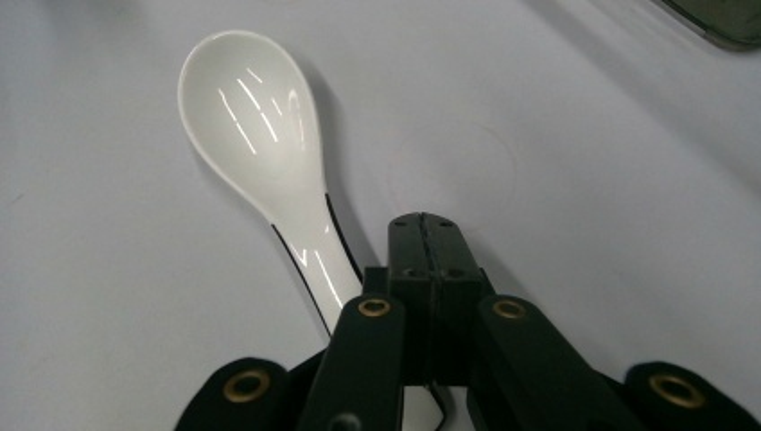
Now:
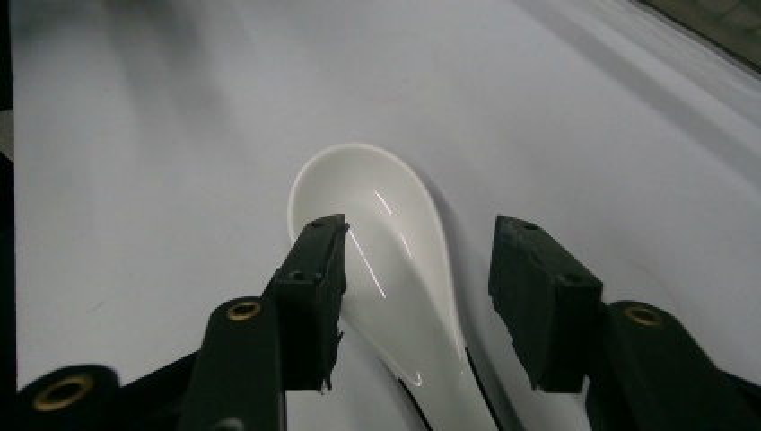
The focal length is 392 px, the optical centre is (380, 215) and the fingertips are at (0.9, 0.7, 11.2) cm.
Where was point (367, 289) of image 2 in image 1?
[238, 146]
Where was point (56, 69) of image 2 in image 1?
out of view
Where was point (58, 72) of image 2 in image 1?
out of view
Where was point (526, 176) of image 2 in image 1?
[403, 63]
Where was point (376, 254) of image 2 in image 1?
[248, 120]
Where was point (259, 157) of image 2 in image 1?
[167, 59]
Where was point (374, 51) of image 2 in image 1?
out of view
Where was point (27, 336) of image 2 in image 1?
out of view
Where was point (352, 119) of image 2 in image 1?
[253, 21]
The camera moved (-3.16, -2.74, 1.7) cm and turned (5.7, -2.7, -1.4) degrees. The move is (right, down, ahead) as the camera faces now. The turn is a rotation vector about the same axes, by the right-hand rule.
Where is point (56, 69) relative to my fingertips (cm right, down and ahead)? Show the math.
In image 1: out of view, so can't triangulate
Estimated depth ≈ 21.5 cm
Right of the camera ≈ -17.9 cm
Down from the camera ≈ -8.1 cm
From the fingertips = (right, down, depth) - fingertips = (-17.9, -8.1, 21.5) - (0.9, 0.7, 11.2) = (-18.8, -8.8, 10.3) cm
Would the fingertips close on that exact spot? no
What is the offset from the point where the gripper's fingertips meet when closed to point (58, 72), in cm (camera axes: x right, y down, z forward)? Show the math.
In image 1: out of view, so can't triangulate
Estimated depth ≈ 21.4 cm
Right of the camera ≈ -17.8 cm
Down from the camera ≈ -7.9 cm
From the fingertips = (right, down, depth) - fingertips = (-17.8, -7.9, 21.4) - (0.9, 0.7, 11.2) = (-18.7, -8.6, 10.2) cm
Would the fingertips close on that exact spot? no
